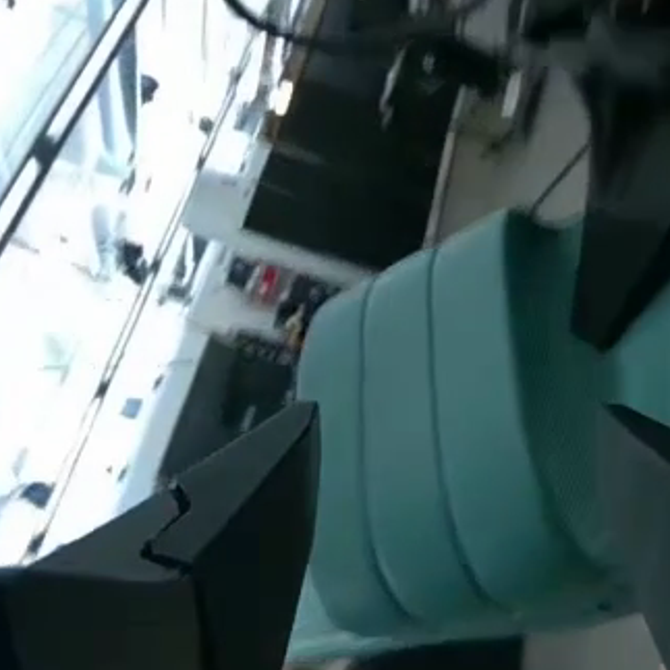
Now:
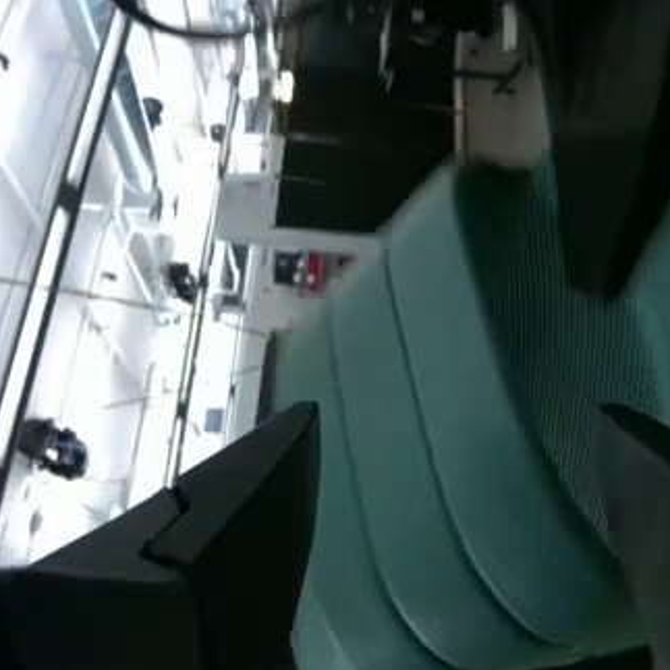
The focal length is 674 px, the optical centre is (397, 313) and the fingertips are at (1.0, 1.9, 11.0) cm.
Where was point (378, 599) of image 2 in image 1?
[365, 559]
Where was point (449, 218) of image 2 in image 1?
[494, 252]
